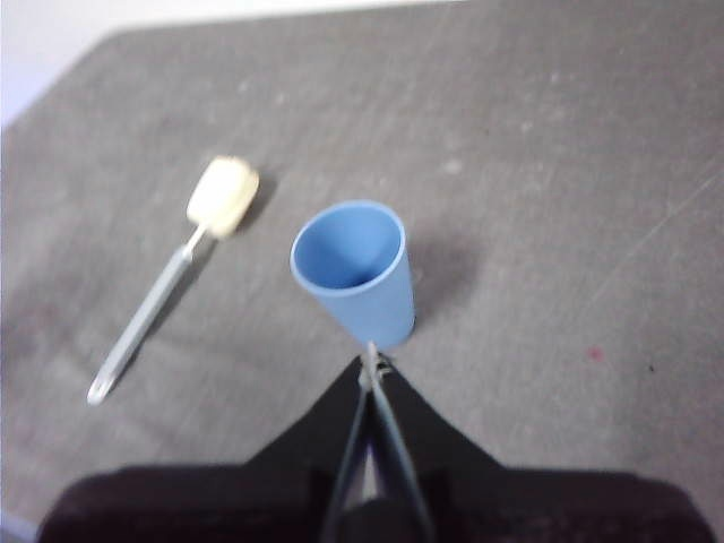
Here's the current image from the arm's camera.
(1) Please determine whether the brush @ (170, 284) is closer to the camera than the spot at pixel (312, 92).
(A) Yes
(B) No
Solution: A
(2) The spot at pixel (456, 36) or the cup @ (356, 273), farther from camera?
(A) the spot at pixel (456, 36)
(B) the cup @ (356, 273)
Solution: A
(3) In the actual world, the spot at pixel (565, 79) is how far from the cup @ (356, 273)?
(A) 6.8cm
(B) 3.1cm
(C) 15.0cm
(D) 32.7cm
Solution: D
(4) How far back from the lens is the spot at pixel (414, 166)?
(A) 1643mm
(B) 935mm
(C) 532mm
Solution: C
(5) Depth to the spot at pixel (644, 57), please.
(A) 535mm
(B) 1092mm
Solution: A
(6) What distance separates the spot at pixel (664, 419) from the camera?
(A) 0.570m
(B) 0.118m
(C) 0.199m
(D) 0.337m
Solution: D
